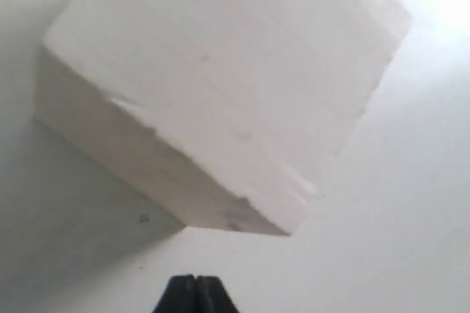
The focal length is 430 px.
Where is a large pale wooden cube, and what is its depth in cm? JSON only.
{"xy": [220, 105], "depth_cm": 11.0}
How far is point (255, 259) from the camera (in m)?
0.203
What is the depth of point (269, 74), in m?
0.115
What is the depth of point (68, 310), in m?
0.172
